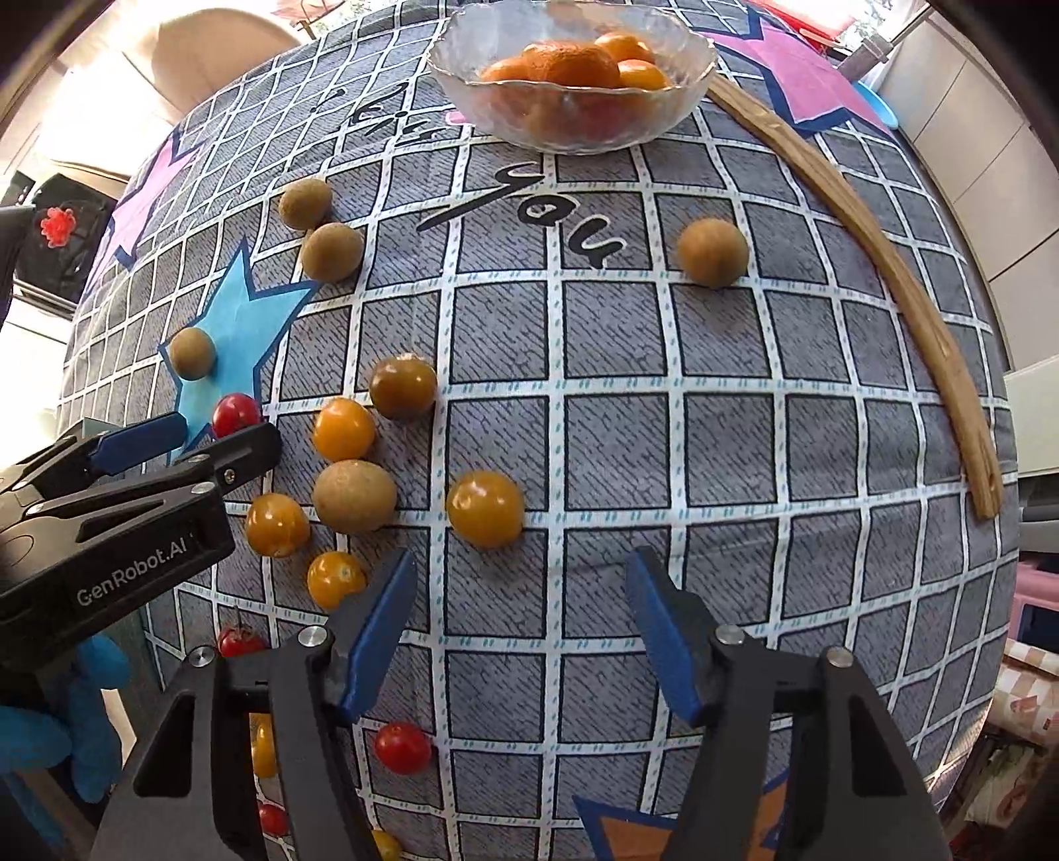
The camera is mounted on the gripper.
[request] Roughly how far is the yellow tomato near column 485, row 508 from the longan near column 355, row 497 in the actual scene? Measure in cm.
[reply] The distance is about 4.1 cm.
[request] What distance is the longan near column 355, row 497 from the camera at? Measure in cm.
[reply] It's roughly 11.9 cm from the lens.
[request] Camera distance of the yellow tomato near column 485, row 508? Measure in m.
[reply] The depth is 0.117 m.
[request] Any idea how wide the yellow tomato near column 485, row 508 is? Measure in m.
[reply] 0.024 m wide.
